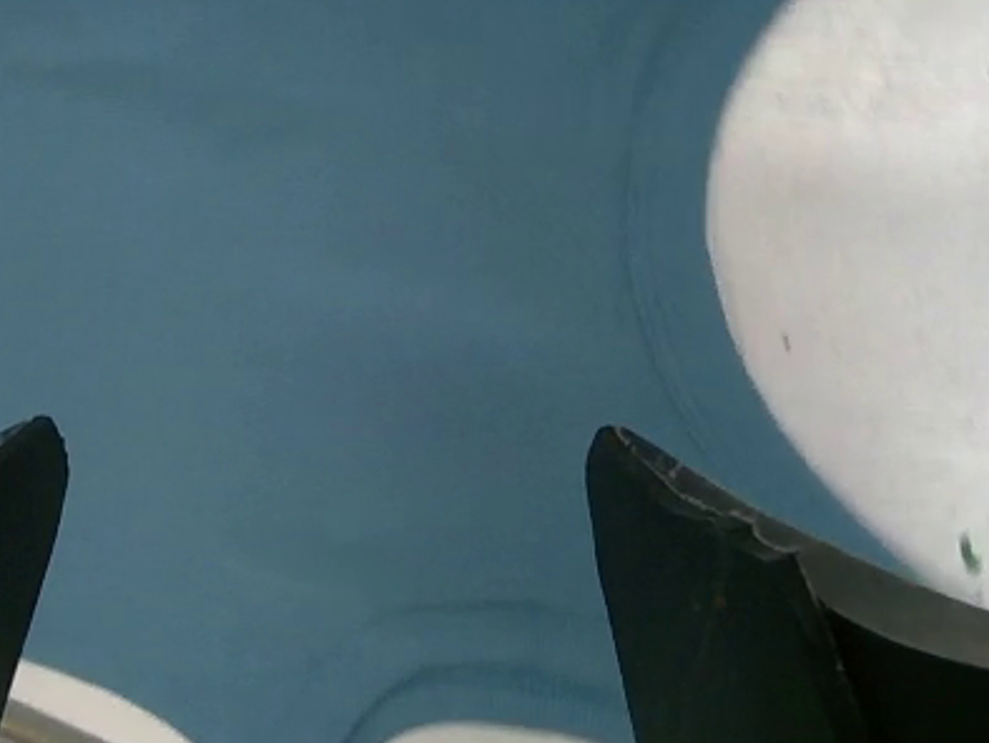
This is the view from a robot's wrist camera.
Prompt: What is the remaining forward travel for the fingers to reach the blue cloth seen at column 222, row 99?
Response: About 15.6 cm along the axis.

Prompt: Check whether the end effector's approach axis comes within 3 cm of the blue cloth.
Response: No

